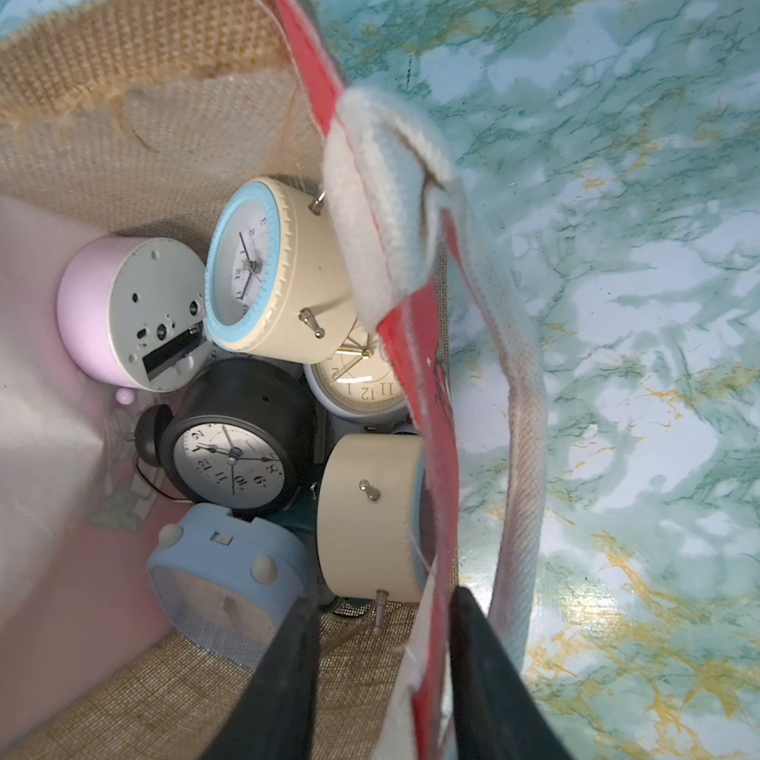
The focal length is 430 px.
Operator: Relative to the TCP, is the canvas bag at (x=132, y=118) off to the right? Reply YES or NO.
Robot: NO
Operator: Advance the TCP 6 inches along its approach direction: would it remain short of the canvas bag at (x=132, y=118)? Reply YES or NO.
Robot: NO
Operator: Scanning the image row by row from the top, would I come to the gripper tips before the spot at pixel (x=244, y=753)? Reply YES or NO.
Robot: YES.
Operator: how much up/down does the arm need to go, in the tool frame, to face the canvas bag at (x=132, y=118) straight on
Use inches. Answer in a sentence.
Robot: In the wrist view, the vertical jog that puts the tool tip in line with the canvas bag at (x=132, y=118) is 3.8 inches up.
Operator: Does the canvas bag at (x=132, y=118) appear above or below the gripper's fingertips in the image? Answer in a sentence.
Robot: In the image, the canvas bag at (x=132, y=118) is above the gripper's fingertips.
